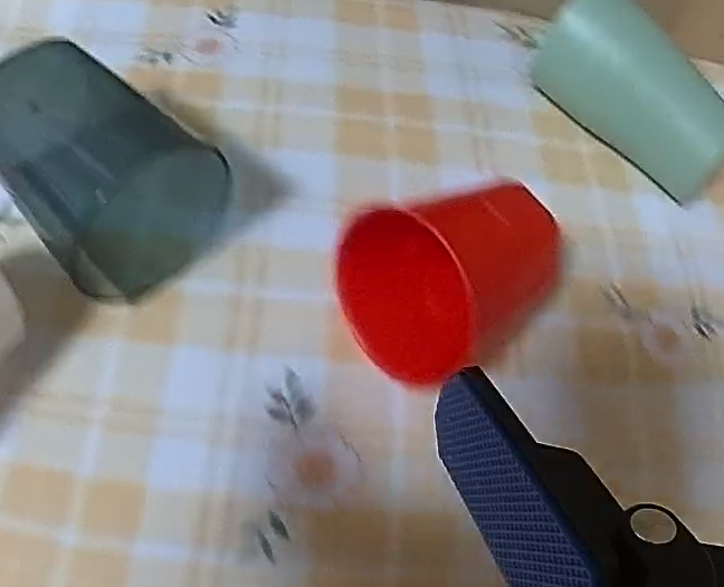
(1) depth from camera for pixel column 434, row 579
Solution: 22.3 centimetres
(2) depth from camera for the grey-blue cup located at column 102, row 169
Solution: 21.1 centimetres
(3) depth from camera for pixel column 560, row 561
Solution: 8.2 centimetres
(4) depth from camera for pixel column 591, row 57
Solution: 31.5 centimetres
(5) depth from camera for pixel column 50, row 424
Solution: 22.6 centimetres
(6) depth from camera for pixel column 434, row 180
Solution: 32.0 centimetres
